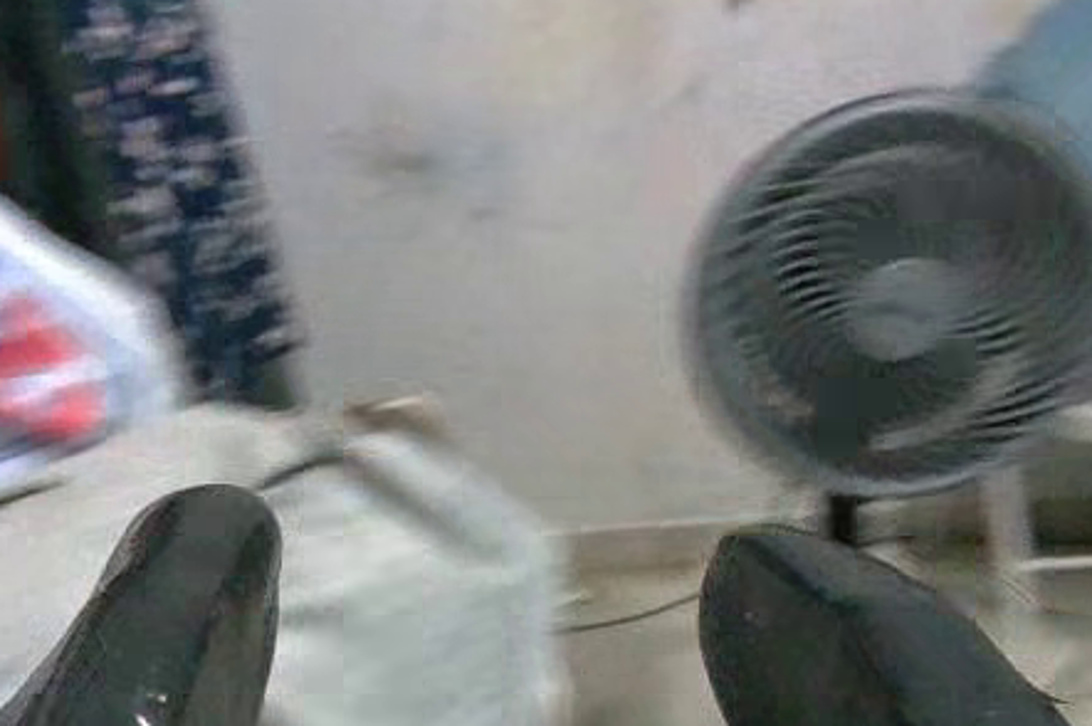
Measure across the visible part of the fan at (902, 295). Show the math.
True span ≈ 25.9 cm
Edges: (810, 121), (993, 466)
Span in the image = sqrt((993 - 810)^2 + (466 - 121)^2) = 391 px
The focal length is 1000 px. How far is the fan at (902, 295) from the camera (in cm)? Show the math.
Depth = focal length * true span / span in the image = 1000 * 25.9 / 391 = 66.2 cm
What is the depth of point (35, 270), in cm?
48.6
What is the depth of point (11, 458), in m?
0.395
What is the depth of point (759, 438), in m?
0.690
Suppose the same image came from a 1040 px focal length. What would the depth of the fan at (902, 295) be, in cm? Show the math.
Depth = focal length * true span / span in the image = 1040 * 25.9 / 391 = 68.9 cm
